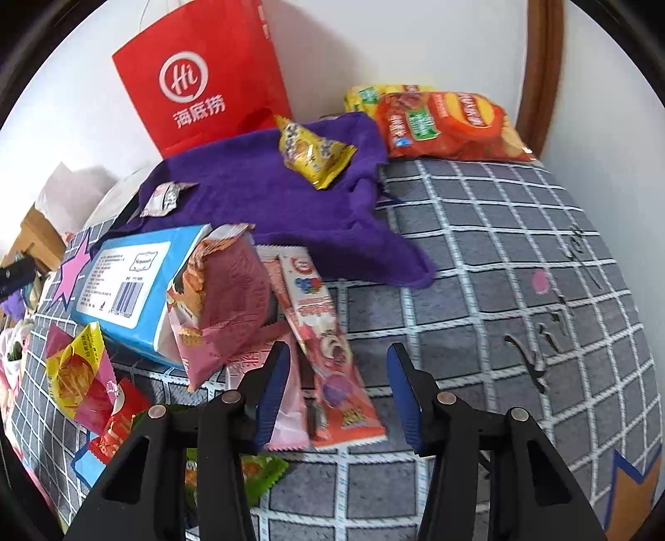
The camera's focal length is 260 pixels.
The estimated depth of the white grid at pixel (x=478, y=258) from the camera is 17 cm.
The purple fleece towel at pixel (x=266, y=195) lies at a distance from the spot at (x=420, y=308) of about 19 cm.
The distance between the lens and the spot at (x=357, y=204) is 18 cm.
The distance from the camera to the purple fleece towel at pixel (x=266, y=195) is 25 cm.
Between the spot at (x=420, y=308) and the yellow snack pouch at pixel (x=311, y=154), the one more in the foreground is the spot at (x=420, y=308).
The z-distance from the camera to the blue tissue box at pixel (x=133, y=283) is 13 cm.
